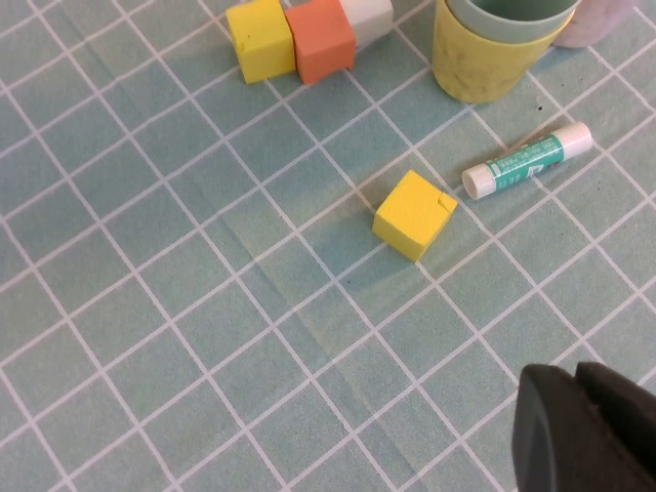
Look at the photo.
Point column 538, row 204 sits 0.398 m from the camera.
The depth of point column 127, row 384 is 0.366 m.
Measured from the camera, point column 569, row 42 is 0.426 m away.
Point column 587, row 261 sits 0.387 m from the camera.
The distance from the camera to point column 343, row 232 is 0.393 m.
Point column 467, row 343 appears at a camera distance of 0.373 m.
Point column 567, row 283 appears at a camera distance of 0.384 m.
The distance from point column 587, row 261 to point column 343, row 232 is 0.151 m.
